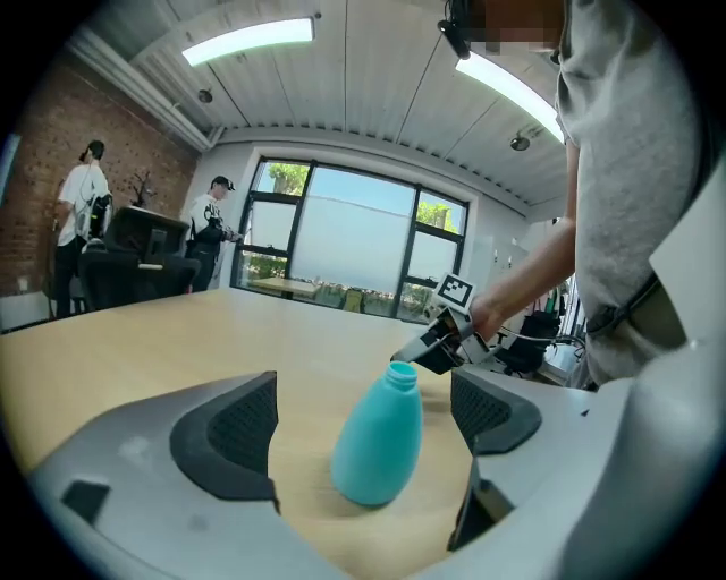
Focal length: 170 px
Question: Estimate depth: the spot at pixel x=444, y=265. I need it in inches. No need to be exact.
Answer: 112in.

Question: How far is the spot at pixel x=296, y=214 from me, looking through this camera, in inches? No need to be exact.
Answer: 96in.

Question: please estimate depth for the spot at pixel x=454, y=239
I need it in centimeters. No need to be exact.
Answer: 278cm.

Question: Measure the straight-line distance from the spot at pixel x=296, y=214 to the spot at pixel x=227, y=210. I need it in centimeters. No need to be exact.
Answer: 110cm.

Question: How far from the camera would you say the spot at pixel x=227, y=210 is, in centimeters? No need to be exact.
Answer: 204cm.

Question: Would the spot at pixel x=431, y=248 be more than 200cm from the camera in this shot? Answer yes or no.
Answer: Yes.

